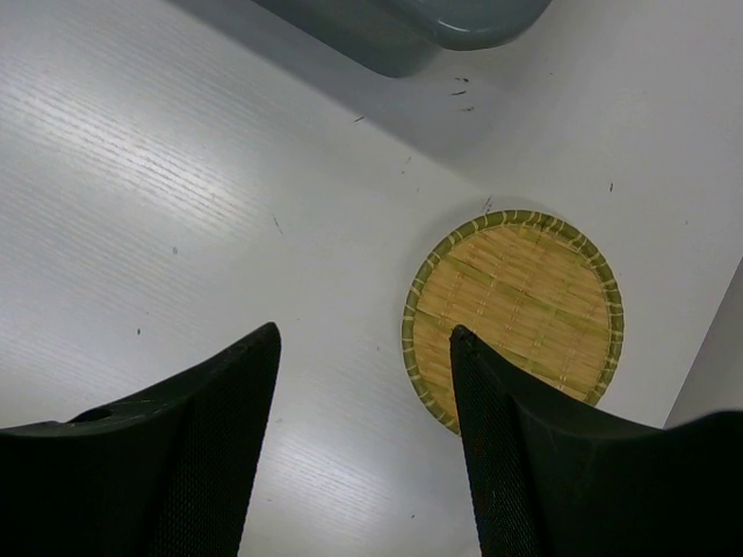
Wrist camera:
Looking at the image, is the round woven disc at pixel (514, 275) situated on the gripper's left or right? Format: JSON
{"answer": "right"}
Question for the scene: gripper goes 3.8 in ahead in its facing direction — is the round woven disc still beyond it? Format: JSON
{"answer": true}
